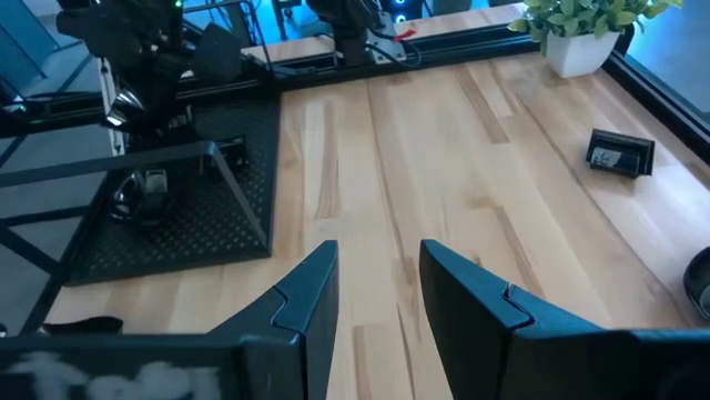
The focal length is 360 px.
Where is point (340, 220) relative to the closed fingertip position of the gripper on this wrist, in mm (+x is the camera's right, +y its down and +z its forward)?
(-25, 7, 298)

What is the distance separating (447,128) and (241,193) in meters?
0.294

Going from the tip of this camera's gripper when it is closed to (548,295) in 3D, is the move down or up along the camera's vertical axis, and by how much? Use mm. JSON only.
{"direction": "down", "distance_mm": 68}

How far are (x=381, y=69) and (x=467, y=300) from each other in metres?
0.566

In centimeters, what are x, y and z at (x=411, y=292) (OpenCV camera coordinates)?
(5.4, 8.9, 33.9)

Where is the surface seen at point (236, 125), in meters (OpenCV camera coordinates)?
(-0.178, -0.111, 0.551)

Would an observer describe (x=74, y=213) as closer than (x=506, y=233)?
No

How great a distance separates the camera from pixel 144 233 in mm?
428

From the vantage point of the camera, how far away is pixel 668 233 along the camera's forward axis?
1.123ft

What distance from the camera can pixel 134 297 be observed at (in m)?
0.374

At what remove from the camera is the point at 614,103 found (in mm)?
475

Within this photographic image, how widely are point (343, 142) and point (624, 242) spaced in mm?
334

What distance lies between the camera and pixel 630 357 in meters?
0.036

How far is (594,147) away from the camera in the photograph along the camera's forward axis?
0.413 metres

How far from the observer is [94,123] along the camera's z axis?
0.618m

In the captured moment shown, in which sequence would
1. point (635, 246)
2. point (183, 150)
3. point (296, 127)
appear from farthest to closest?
point (296, 127), point (635, 246), point (183, 150)

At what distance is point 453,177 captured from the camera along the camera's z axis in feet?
1.400

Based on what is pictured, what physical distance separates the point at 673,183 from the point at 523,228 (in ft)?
0.566

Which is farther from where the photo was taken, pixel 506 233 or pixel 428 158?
pixel 428 158

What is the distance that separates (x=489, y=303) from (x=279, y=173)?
1.394 ft

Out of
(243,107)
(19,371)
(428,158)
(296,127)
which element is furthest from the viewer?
(243,107)

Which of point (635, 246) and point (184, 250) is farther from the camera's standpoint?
point (184, 250)

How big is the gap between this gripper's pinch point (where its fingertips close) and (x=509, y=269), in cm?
27.4

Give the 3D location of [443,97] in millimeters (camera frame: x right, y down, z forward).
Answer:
(133, -149, 535)

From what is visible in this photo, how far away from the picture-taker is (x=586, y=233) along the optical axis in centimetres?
35.4

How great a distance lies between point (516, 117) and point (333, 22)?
11.77 inches

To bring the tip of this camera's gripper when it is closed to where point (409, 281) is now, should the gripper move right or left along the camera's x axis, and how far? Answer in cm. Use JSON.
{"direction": "right", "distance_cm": 4.4}
